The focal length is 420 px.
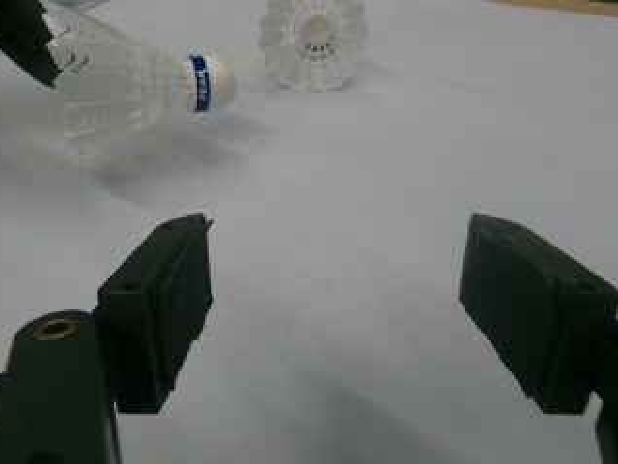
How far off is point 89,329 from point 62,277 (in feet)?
0.557

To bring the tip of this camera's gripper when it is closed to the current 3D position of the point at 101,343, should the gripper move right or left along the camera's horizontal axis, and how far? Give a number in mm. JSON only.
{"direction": "left", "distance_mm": 40}

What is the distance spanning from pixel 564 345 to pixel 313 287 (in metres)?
0.135

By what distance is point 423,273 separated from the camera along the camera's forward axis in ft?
0.663

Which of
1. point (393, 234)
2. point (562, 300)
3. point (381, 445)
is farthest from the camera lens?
point (393, 234)

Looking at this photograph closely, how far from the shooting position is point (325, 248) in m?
0.214

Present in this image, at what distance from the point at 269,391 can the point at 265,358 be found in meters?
0.014

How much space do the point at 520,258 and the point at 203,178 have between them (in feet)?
0.675

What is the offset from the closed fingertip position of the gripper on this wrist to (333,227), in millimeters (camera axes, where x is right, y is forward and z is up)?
(6, 111, 9)

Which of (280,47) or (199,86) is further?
(280,47)

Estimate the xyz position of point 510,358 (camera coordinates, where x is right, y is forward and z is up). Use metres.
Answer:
(0.040, 0.083, -0.025)

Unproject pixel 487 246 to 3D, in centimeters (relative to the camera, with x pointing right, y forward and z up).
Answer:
(3.8, 9.0, -0.3)

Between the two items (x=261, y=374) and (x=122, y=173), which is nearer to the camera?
(x=261, y=374)

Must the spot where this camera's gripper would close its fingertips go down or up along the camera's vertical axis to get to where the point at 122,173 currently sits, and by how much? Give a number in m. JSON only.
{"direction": "up", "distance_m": 0.043}

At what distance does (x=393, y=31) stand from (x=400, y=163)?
0.188 m

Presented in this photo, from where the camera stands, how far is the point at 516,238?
86 millimetres

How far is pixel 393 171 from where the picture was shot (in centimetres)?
25.3

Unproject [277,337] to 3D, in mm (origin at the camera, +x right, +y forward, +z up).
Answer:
(-14, 181, -45)

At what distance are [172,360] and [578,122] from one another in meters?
0.303

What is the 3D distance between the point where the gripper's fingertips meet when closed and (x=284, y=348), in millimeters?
80

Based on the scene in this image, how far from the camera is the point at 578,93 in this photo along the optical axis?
0.995ft

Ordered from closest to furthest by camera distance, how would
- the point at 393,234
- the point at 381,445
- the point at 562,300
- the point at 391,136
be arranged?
the point at 562,300 < the point at 381,445 < the point at 393,234 < the point at 391,136

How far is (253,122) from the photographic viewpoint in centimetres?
28.9

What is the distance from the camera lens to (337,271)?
20.4 centimetres

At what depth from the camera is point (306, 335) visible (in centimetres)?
18.2

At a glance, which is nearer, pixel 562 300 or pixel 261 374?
pixel 562 300

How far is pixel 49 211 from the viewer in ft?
0.785
